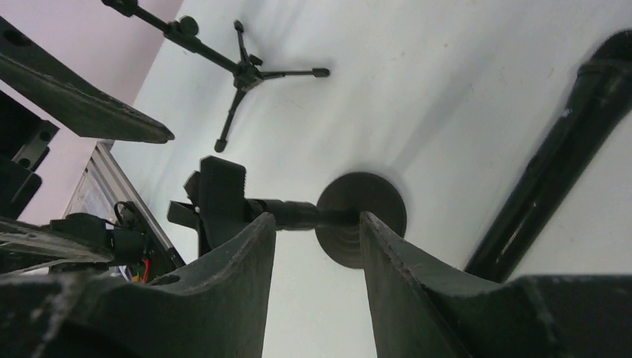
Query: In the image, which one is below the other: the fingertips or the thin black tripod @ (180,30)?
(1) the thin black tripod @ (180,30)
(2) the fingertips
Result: (2)
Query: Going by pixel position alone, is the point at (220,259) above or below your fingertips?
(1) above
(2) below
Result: (2)
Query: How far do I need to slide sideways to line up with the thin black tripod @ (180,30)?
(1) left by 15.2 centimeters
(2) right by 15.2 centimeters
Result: (1)
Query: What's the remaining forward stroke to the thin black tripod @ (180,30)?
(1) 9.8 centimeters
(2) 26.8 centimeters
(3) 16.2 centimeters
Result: (2)
